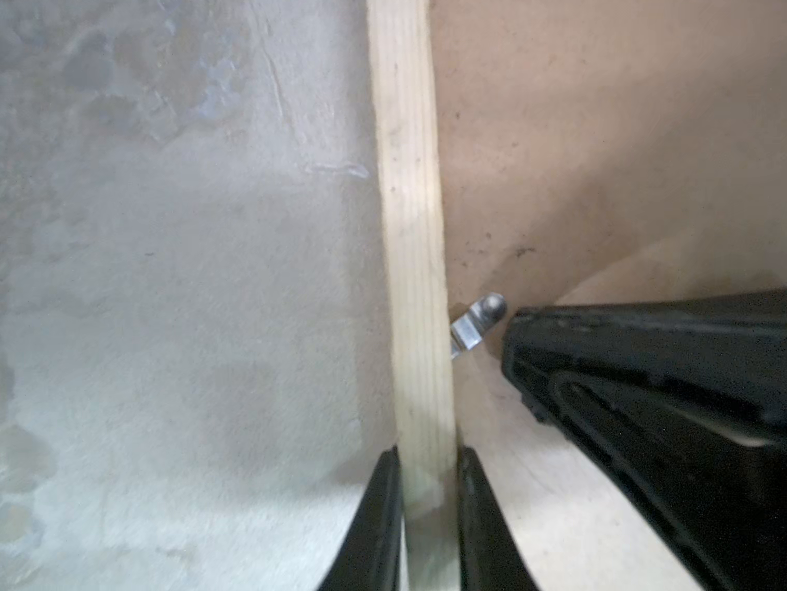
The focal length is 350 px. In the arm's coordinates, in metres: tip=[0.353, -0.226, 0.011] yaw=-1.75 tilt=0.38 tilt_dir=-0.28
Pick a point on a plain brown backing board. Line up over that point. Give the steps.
Plain brown backing board: pixel (692, 130)
Spot straight below the gripper: (427, 472)
Error right in the picture: about 0.066 m
Error up in the picture: about 0.083 m
Picture right, in the arm's axes = (cos(yaw), sin(yaw)) = (cos(-1.75), sin(-1.75)) = (-0.178, -0.984)
Picture up, in the arm's axes = (-sin(yaw), cos(yaw)) = (0.984, -0.178)
Move = error right * picture right + error up * picture up = 0.066 * (-0.178, -0.984) + 0.083 * (0.984, -0.178) = (0.070, -0.080) m
New position = tip + move = (0.353, -0.226) + (0.070, -0.080) = (0.423, -0.306) m
Length of the move = sqrt(0.070^2 + (-0.080)^2) = 0.106 m
Lined up before the move (within 0.02 m)? 0.106 >= 0.02, so no
